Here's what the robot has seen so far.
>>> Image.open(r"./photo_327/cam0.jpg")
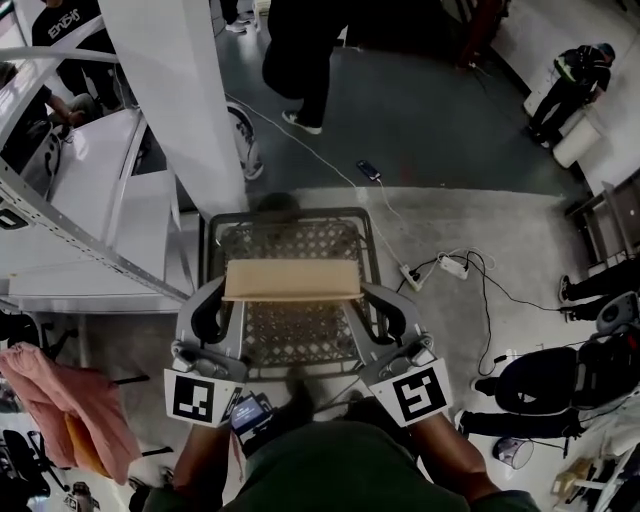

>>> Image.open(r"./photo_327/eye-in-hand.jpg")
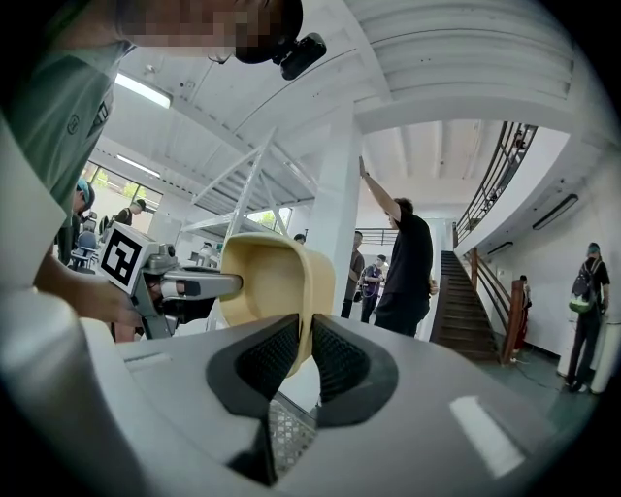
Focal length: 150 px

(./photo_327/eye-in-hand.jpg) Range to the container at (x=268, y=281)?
168 mm
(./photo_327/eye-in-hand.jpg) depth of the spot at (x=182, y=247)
3724 mm
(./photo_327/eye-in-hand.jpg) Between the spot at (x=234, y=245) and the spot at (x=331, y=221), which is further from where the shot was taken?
the spot at (x=331, y=221)
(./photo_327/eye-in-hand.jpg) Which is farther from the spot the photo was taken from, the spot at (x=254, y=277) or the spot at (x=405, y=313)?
the spot at (x=405, y=313)
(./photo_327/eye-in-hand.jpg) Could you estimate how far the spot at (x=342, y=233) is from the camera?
796 mm
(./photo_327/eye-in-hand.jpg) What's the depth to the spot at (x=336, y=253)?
750 mm
